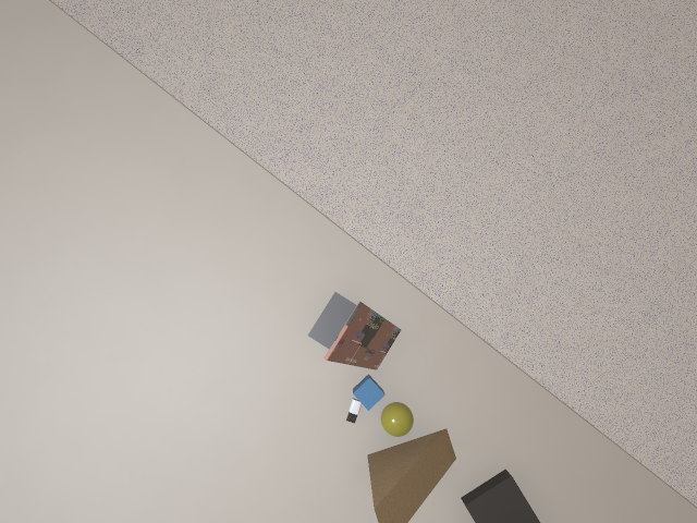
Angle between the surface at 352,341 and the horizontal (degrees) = 69
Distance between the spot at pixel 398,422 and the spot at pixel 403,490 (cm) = 9
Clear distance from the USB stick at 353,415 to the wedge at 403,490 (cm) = 5
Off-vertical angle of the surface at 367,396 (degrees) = 90
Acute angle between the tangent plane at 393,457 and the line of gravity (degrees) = 0
